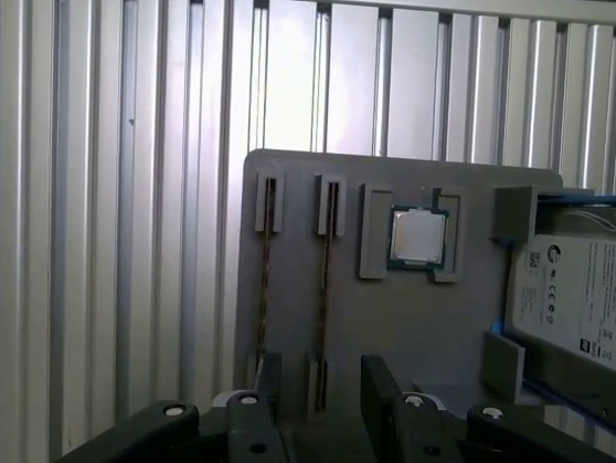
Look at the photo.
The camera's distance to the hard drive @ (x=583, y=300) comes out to 21.9 centimeters.
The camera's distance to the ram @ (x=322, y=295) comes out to 26.9 centimeters.
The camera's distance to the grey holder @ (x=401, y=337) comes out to 27.7 centimeters.
